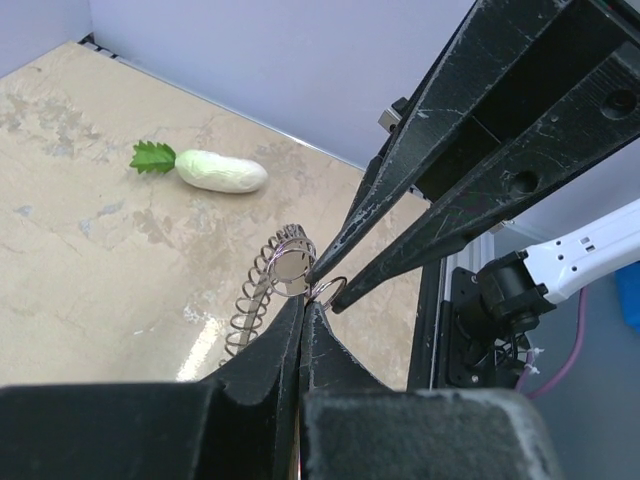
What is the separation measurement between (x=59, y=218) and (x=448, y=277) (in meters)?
0.554

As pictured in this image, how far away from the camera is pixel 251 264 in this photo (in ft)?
1.729

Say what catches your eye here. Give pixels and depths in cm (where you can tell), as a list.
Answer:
- small split ring [332, 290]
- keyring [250, 310]
- round silver disc [290, 265]: 16.1 cm
- tabletop [90, 230]: 48.2 cm
- white radish [220, 172]: 54.7 cm

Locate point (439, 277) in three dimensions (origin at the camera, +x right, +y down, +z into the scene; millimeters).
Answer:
(182, 55, 626)

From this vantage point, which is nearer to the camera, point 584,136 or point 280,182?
point 584,136

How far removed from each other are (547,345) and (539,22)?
0.609 meters

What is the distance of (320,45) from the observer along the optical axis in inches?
24.92

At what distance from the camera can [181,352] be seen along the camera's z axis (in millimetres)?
433

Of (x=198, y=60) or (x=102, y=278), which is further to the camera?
(x=198, y=60)

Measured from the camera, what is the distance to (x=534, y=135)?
11.9 cm

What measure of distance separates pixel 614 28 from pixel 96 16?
84.9 centimetres

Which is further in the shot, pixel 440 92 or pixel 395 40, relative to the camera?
pixel 395 40

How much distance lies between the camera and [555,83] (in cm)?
11.6

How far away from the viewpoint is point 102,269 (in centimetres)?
45.8

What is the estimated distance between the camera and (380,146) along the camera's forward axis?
2.418 feet

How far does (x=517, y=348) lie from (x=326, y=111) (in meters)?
0.507

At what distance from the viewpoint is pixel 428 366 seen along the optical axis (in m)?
0.523

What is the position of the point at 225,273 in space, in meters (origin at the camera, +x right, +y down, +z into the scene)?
(-0.131, 0.040, 0.507)
